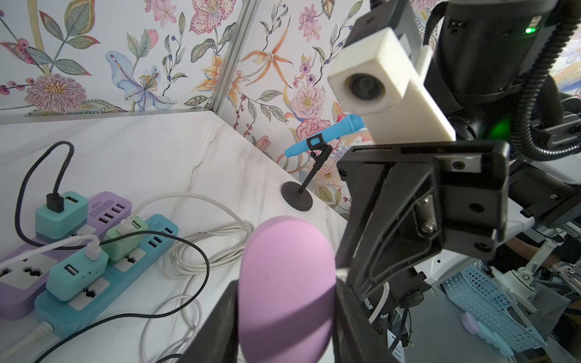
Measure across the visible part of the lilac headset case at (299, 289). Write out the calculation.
Actual size ≈ 3.4 cm
Endpoints: (238, 289), (334, 289)
Size in the image = 334 − 238 = 96 px
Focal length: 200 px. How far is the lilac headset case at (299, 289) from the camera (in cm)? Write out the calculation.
Distance from the camera = focal length × actual size / size in the image = 200 × 3.4 / 96 = 7.1 cm
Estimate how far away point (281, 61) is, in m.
0.72
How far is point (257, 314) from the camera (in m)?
0.07
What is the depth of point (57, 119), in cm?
42.3
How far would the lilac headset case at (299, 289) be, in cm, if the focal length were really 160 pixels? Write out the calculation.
Distance from the camera = focal length × actual size / size in the image = 160 × 3.4 / 96 = 5.7 cm
